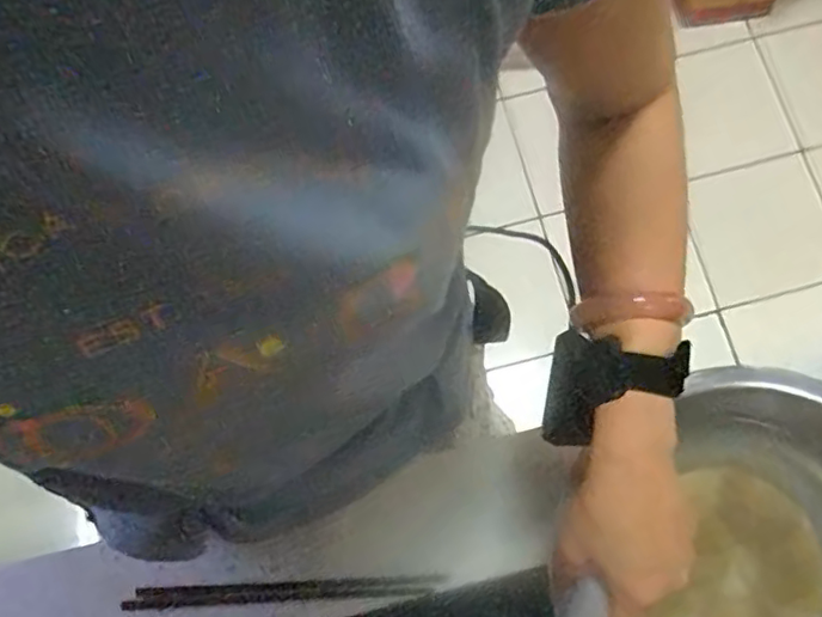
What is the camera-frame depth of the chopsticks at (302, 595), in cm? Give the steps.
Edge pixels: (126, 599), (446, 583)
Actual span across the view ≈ 25.4 cm
Span in pixels = √((446 − 126)² + (599 − 583)²) = 320 px
Focal length ≈ 680 px
Depth = focal length × actual span ÷ span in pixels = 680 × 25.4 ÷ 320 = 54.0 cm
